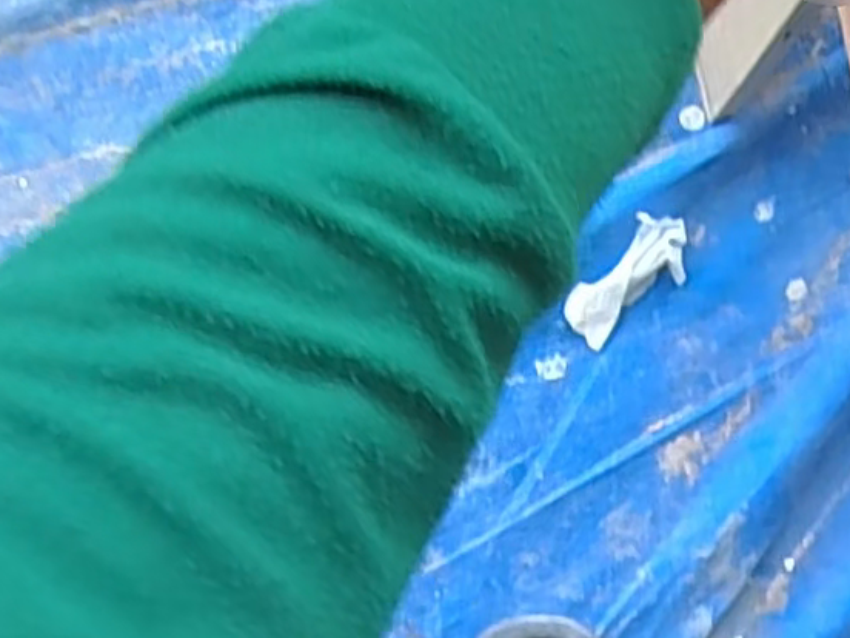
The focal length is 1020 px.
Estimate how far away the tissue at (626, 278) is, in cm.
83.7
